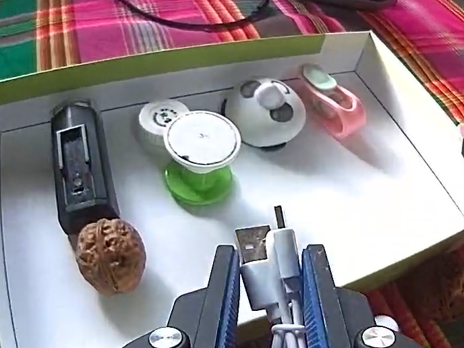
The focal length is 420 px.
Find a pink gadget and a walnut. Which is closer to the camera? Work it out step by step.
Pink gadget: pixel (337, 108), depth ≈ 22.9 cm
Walnut: pixel (108, 248), depth ≈ 14.6 cm
Depths: 14.6 < 22.9
Closer to the camera: walnut
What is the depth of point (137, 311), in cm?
15.5
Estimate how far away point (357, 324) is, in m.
0.083
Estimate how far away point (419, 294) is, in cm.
17.2
